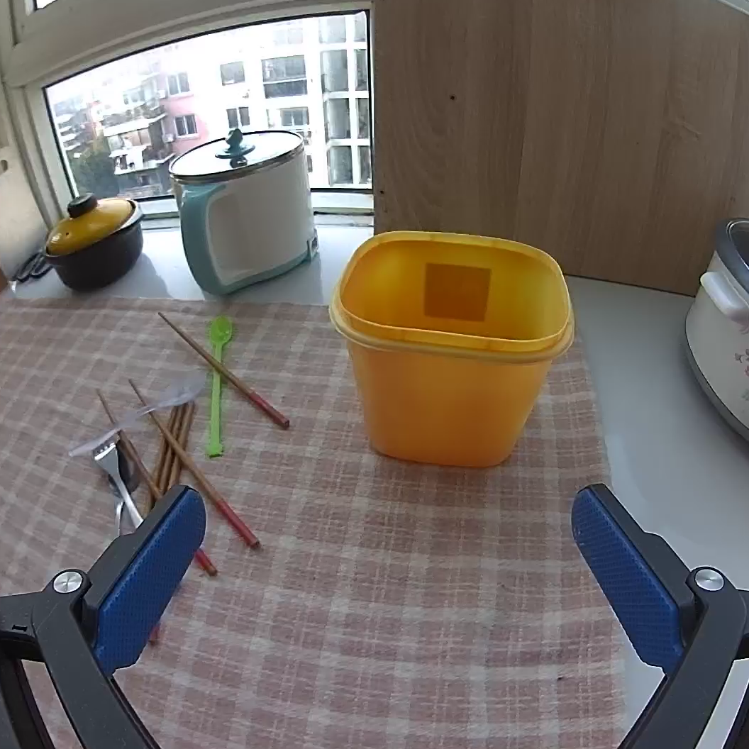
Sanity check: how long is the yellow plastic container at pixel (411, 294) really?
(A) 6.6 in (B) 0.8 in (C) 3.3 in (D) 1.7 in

A

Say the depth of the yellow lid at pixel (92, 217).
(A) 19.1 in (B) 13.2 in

A

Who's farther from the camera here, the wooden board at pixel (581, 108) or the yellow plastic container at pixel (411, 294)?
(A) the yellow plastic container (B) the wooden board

B

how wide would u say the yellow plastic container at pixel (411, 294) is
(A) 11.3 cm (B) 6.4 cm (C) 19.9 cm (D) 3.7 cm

A

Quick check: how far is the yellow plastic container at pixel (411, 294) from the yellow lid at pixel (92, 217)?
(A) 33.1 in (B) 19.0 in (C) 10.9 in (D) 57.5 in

B

